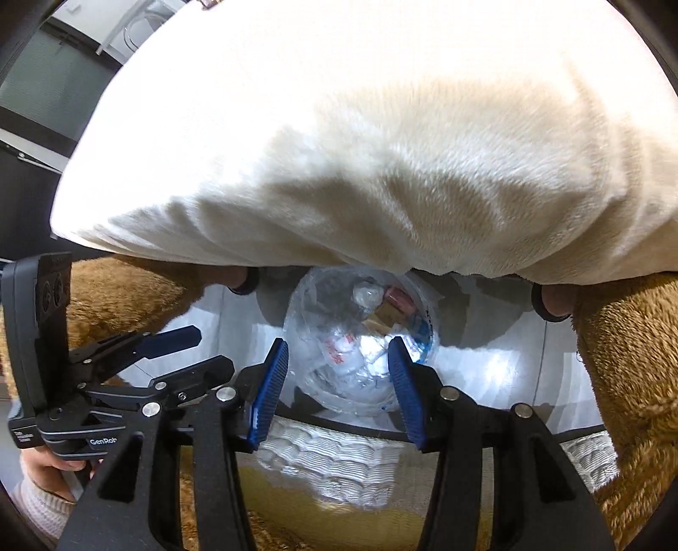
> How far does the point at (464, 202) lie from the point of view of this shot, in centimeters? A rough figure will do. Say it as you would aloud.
eight centimetres
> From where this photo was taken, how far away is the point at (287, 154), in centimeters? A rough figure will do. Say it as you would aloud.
nine centimetres
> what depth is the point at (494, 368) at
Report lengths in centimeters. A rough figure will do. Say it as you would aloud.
forty-two centimetres
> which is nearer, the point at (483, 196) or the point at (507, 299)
the point at (483, 196)
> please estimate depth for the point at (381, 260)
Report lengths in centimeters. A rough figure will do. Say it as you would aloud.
sixteen centimetres
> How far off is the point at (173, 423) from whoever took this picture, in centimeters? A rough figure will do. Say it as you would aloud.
six centimetres
